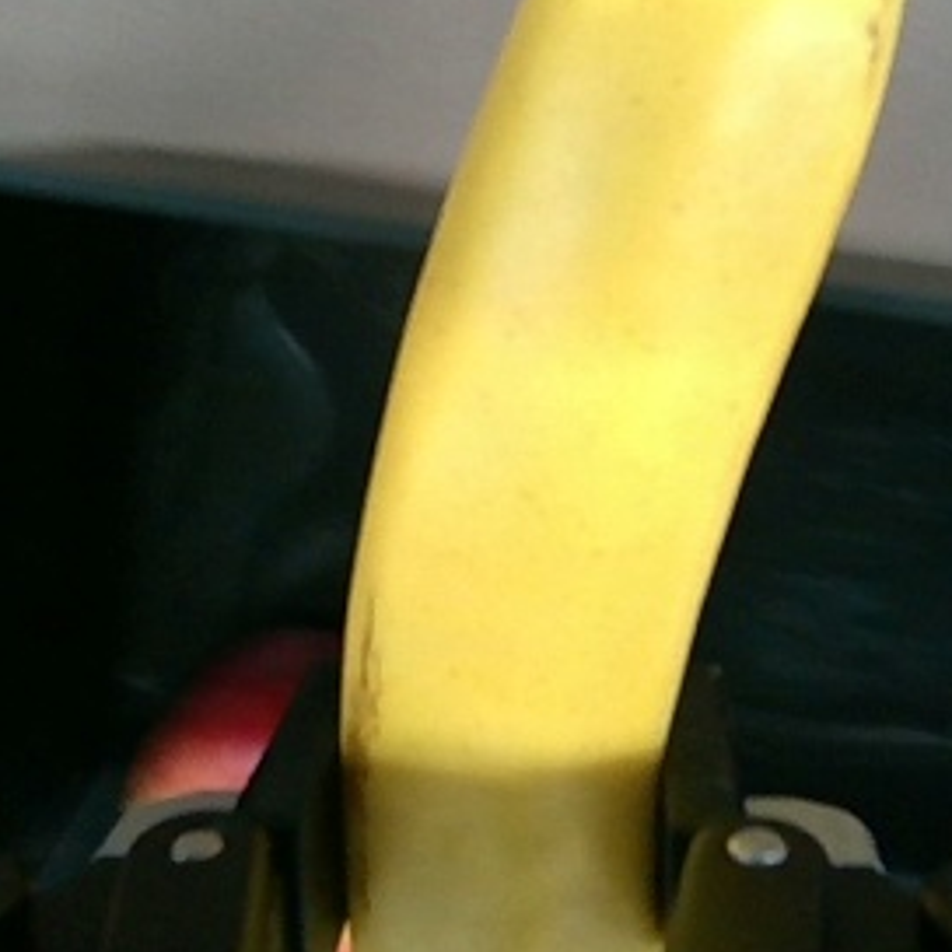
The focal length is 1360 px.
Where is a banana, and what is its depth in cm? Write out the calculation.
Pixel: (649, 190)
Opposite edges: (401, 354), (753, 447)
Size in the image = √((753 − 401)² + (447 − 354)²) = 364 px
Physical size ≈ 3.2 cm
Distance from the camera = focal length × physical size ÷ size in the image = 1360 × 3.2 ÷ 364 = 12.0 cm
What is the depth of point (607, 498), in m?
0.12
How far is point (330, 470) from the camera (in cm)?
33.6
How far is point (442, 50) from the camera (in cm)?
31.7
